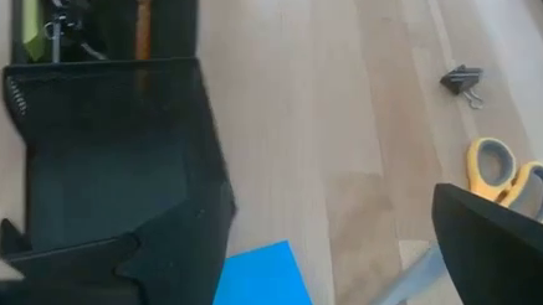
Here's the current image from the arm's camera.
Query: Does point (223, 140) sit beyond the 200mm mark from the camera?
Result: yes
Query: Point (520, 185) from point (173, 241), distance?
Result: approximately 299mm
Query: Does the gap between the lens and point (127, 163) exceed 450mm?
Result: no
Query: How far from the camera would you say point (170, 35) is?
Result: approximately 231mm
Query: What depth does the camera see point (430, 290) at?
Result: approximately 253mm
